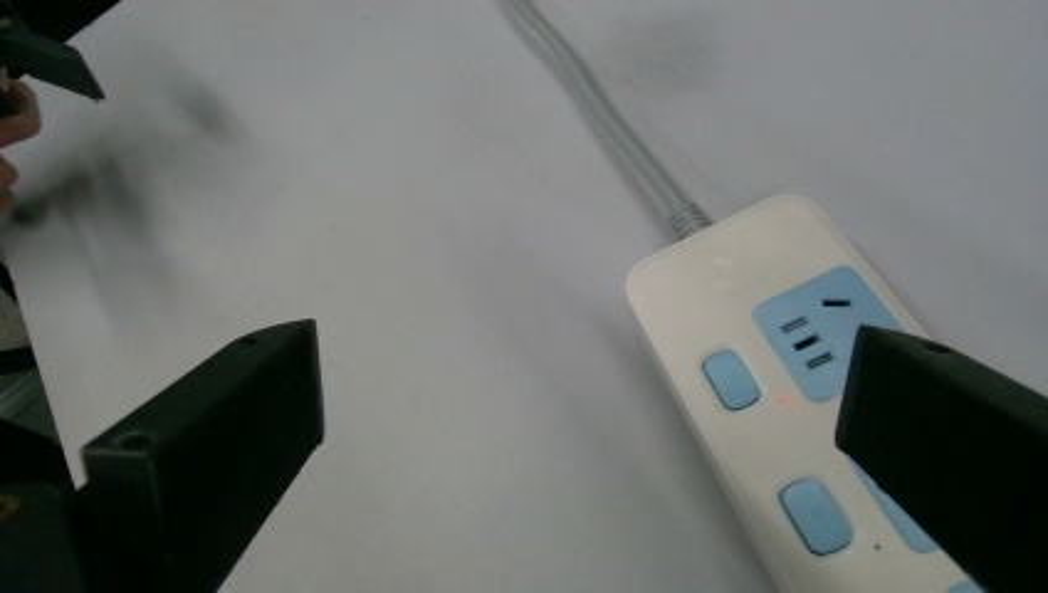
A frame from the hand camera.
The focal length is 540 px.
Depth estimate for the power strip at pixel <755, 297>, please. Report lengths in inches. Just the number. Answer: 7
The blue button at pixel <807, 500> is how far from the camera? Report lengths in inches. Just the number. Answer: 6
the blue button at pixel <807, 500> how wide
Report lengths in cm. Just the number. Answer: 1
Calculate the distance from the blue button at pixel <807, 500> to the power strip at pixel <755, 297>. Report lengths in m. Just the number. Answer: 0.06
